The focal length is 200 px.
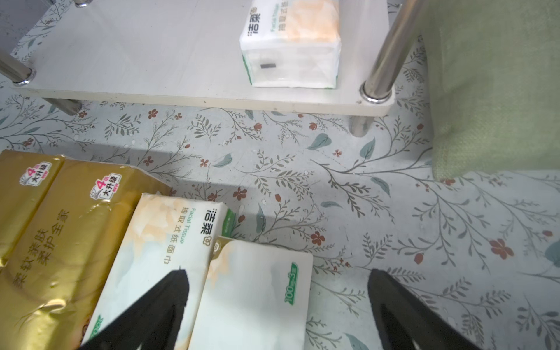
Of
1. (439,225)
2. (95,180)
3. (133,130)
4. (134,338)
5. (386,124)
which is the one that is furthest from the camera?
(133,130)

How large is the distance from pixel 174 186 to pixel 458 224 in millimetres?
336

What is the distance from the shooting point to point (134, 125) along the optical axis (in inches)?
12.16

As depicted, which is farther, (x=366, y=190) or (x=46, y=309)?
(x=366, y=190)

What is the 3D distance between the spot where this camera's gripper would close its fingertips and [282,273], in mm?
69

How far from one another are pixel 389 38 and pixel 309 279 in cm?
18.8

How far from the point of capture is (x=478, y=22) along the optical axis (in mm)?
186

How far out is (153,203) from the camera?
0.194 m

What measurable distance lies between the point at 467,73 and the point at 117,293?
35.7cm

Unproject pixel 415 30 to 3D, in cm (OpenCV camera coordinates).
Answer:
(10.0, -9.5, 14.2)

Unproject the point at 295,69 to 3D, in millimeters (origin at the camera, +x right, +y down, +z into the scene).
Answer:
(18, -92, 189)

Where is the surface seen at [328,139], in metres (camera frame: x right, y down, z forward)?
(0.069, -0.041, 0.263)

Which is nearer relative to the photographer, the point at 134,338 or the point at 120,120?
the point at 134,338

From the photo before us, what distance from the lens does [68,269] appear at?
0.161 m

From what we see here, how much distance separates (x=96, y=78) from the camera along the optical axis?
0.259m

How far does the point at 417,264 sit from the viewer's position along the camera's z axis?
7.83 inches

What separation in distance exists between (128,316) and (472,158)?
23.2 centimetres

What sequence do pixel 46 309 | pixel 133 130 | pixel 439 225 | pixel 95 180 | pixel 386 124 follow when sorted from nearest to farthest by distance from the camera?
pixel 46 309 < pixel 95 180 < pixel 439 225 < pixel 386 124 < pixel 133 130

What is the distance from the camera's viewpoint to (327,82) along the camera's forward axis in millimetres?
197

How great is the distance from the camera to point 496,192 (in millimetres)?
216

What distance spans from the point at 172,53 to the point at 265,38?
165 mm

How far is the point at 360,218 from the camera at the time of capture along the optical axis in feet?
0.727

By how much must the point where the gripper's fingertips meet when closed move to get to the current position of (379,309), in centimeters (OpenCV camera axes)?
(4.5, 0.7, -0.7)

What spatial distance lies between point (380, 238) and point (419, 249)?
0.039 metres

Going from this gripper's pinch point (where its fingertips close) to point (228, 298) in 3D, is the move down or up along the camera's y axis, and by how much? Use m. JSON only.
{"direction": "down", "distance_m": 0.043}

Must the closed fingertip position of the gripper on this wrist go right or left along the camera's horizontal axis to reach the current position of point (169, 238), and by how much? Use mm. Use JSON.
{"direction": "left", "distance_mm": 98}

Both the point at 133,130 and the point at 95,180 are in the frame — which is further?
the point at 133,130
